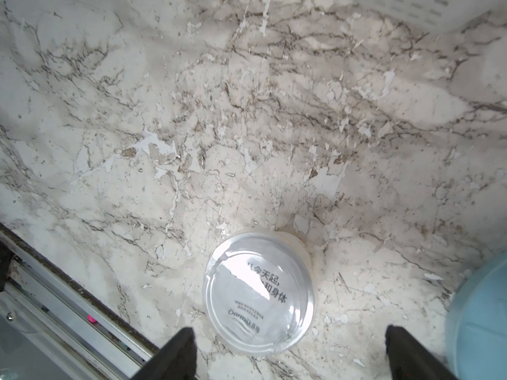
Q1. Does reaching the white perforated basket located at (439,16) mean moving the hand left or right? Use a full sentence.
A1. Compared with the jaws, the white perforated basket located at (439,16) is off to the right.

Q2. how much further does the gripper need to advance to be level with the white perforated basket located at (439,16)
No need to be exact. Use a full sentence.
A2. Measured along the approach axis, the fingertips are short of the white perforated basket located at (439,16) by 13 centimeters.

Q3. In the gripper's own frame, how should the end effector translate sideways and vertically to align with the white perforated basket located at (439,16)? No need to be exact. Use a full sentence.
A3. Aligning the claw with the white perforated basket located at (439,16) in the gripper frame takes 10 centimeters right and 12 centimeters up.

